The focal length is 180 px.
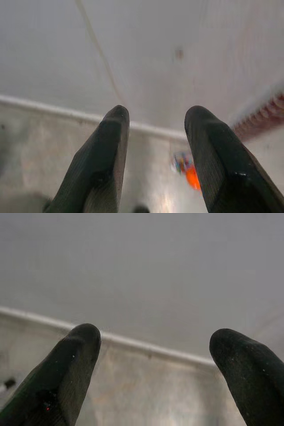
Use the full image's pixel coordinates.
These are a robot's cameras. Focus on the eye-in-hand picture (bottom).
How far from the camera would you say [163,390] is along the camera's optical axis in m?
0.687

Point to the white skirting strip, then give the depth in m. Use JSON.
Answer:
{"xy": [133, 342], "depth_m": 0.676}

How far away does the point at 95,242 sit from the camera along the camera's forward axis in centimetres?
30.5

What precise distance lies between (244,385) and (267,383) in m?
0.013

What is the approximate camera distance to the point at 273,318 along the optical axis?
1.234 ft

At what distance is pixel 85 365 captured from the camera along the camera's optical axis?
0.258 feet

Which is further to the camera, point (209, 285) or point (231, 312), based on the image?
point (231, 312)

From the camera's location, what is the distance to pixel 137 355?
73.8 centimetres

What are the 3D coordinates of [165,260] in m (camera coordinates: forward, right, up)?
(0.306, 0.037, 0.099)

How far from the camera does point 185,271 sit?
0.317m

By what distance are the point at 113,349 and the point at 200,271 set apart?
0.525 metres

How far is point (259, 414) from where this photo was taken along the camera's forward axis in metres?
0.066

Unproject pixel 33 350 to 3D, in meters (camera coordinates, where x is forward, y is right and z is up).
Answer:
(0.773, -0.473, -0.139)

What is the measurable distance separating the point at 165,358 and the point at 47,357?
689 millimetres

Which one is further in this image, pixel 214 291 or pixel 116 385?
pixel 116 385

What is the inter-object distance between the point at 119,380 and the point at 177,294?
17.86 inches

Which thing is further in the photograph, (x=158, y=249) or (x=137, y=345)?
(x=137, y=345)

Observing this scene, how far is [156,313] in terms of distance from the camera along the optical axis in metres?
0.465
